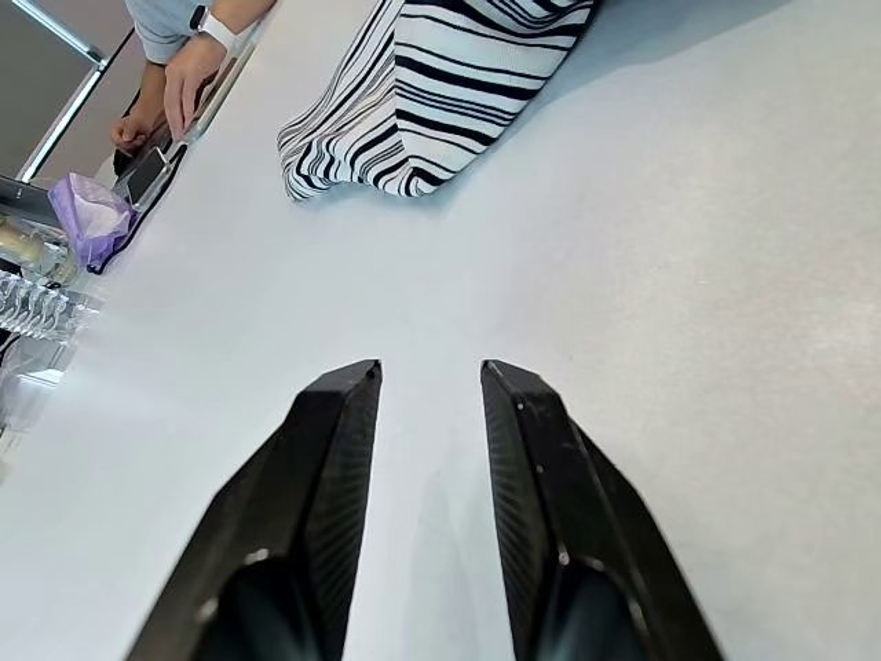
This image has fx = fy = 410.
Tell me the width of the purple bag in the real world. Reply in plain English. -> Around 11.5 centimetres across.
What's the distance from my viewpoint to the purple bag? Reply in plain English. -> The purple bag sits about 54.5 centimetres away.
